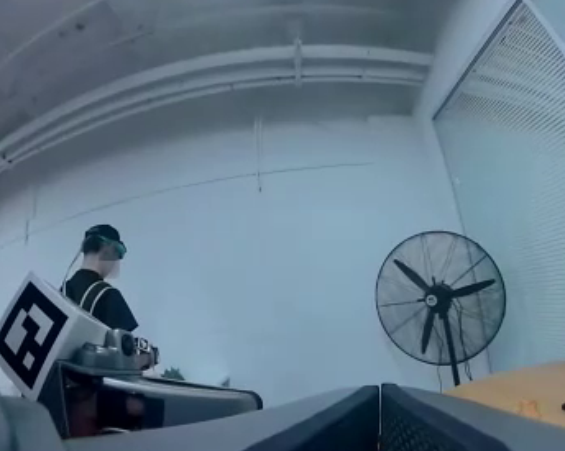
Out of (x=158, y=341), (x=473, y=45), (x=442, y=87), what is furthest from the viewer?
(x=158, y=341)

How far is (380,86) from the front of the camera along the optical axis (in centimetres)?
211.2

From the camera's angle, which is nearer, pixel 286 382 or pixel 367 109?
pixel 286 382

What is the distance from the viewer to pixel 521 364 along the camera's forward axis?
2.575 ft

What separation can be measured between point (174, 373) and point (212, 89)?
1933mm

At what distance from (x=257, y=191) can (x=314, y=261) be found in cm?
67.1

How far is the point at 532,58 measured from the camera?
653 millimetres

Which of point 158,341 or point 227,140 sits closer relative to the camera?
point 158,341

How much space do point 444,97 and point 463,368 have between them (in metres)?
1.865

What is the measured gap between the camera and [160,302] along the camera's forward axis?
178.7 centimetres

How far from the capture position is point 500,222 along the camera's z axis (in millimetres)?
1002

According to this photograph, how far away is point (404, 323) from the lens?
1233 mm

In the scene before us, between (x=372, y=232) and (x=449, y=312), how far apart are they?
776 mm

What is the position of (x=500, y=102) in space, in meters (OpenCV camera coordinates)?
(1.054, -0.715, 0.918)

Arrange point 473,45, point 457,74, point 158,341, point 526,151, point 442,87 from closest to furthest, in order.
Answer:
point 526,151 → point 473,45 → point 457,74 → point 442,87 → point 158,341

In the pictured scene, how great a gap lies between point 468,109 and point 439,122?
1.192 feet

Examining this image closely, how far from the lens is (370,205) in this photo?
1739 millimetres

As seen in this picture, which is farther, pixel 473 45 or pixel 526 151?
pixel 473 45

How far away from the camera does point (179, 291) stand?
1785 millimetres

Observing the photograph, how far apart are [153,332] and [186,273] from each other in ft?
1.600

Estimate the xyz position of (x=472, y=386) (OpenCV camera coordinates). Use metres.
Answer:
(0.613, 0.562, 0.569)

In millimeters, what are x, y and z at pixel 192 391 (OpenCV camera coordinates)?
(-70, 110, 158)

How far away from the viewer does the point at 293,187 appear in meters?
1.877
